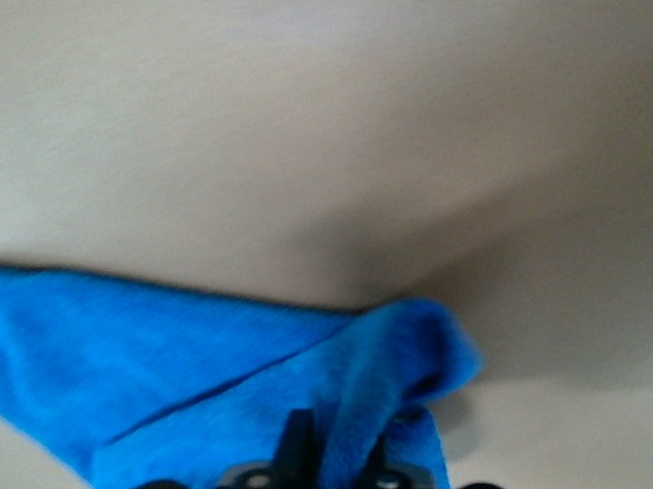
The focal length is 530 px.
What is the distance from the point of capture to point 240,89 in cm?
12.4

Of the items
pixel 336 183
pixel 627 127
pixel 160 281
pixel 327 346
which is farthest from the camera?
pixel 160 281

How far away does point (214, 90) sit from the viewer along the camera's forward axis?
12.7 centimetres

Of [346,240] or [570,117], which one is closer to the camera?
[570,117]

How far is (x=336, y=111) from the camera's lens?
11.9 cm

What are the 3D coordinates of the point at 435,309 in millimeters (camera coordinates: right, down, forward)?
(30, 18, 142)

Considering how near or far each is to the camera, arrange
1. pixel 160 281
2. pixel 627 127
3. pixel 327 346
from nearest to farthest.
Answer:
pixel 627 127
pixel 327 346
pixel 160 281

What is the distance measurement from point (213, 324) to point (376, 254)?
65mm

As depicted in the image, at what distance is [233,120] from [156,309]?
0.083 metres

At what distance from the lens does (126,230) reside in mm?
173

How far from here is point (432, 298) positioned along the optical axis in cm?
14.8

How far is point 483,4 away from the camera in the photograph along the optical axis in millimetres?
93

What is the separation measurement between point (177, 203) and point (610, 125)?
4.51 inches

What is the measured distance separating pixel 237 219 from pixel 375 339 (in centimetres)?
5.2

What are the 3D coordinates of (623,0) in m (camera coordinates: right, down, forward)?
(0.050, -0.041, 0.084)

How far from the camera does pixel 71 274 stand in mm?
199

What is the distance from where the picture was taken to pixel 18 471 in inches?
15.59

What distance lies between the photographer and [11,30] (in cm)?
13.6

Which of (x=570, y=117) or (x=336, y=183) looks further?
(x=336, y=183)

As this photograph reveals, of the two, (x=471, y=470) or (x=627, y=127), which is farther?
(x=471, y=470)

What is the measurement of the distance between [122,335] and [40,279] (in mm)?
37

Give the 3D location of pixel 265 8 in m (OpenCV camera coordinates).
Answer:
(-0.012, -0.048, 0.109)

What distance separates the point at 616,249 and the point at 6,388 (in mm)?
268
